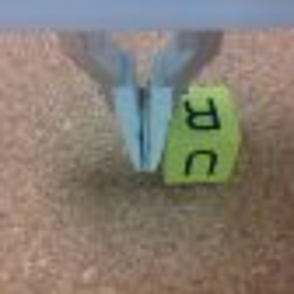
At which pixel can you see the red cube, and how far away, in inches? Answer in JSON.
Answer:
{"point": null, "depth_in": null}
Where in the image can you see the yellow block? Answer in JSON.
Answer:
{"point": [194, 141]}
